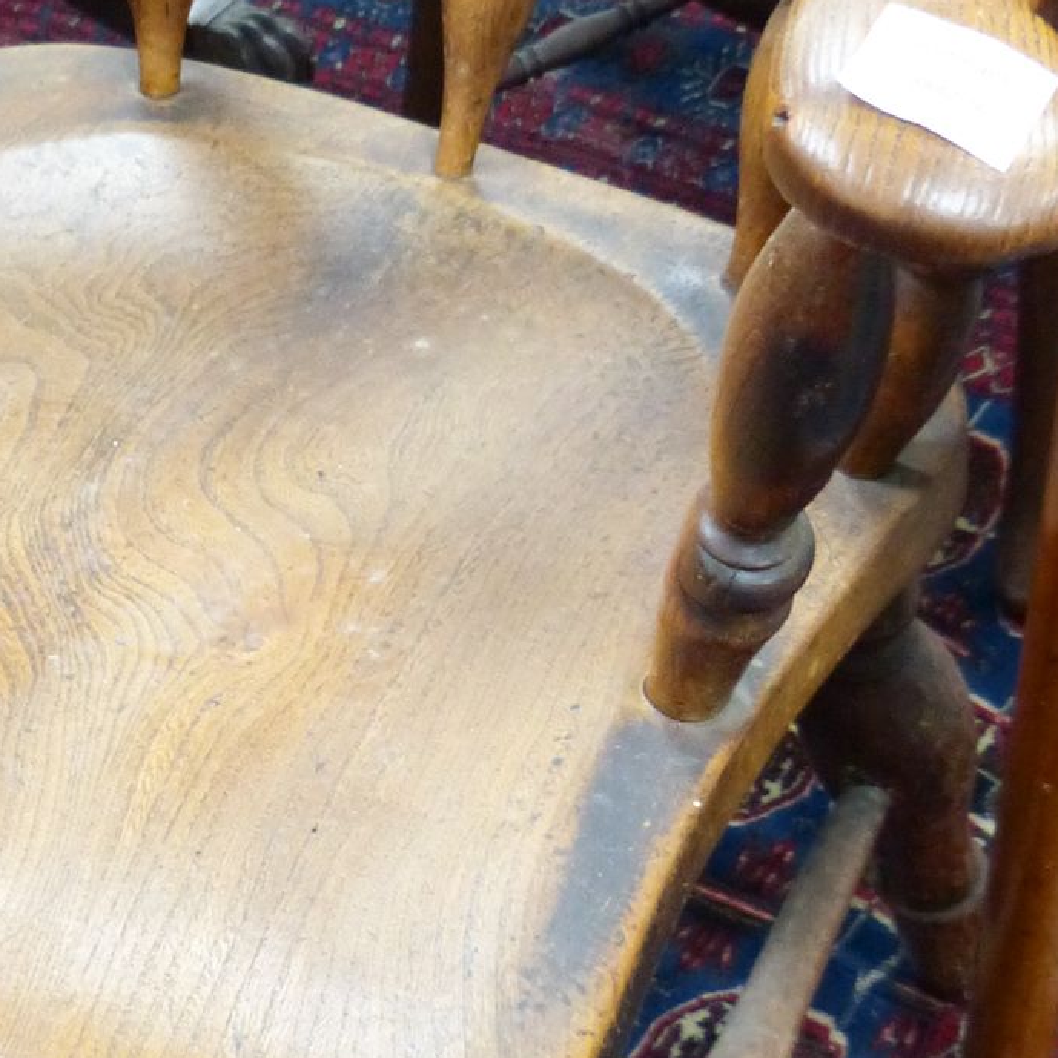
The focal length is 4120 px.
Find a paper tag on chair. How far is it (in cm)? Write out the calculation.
Position in the image: (952, 82)
Opposite edges: (860, 43), (1040, 119)
Apparent size = sqrt((1040 - 860)^2 + (119 - 43)^2) = 195 px
Real size: about 4.5 cm
Depth = focal length * real size / apparent size = 4120 * 4.5 / 195 = 95.1 cm
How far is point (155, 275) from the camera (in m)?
1.33
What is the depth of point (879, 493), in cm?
124.7
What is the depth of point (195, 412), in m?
1.28
